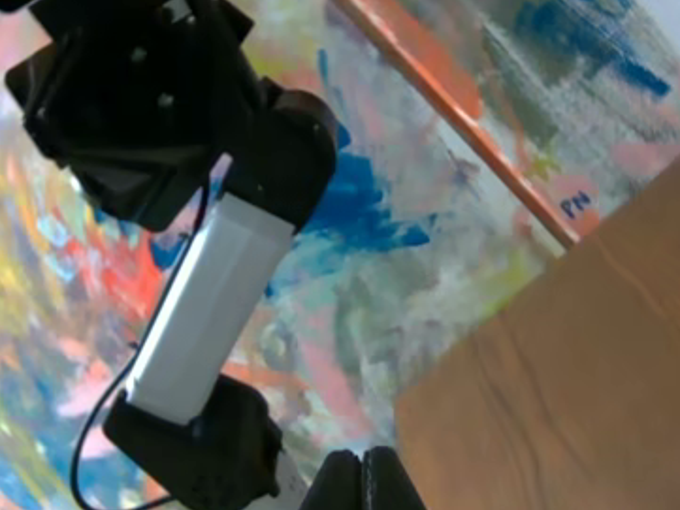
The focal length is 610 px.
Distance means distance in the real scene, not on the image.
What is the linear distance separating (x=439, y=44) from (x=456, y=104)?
4.63 inches

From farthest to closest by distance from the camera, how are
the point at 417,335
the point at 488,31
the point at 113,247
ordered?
the point at 417,335, the point at 113,247, the point at 488,31

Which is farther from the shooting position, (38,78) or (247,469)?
(247,469)

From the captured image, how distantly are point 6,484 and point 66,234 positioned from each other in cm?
74.0

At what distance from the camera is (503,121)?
119.9 cm

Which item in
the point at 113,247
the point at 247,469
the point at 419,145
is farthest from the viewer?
the point at 113,247

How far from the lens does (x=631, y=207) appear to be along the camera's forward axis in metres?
0.976

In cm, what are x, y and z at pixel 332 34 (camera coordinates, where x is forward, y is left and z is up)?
(114.1, 1.3, 40.8)

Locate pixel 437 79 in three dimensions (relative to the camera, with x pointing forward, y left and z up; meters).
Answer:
(1.171, -0.188, 0.334)

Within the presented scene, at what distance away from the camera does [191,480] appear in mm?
441

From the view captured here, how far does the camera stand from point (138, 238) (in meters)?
1.290

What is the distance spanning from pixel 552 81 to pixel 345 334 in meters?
0.684

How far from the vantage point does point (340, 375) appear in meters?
1.433

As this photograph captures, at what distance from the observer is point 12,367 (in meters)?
1.426

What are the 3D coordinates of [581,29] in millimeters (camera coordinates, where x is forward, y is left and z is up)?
(1126, -446, 418)

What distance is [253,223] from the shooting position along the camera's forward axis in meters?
0.372

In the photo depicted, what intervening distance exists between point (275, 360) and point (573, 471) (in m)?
0.830

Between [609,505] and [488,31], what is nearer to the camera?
[609,505]

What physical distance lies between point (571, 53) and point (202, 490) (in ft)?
3.404

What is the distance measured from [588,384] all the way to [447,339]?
0.607 metres

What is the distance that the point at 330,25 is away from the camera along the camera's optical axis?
113.4 centimetres

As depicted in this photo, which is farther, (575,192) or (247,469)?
(575,192)

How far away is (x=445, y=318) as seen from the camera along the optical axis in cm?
136.7
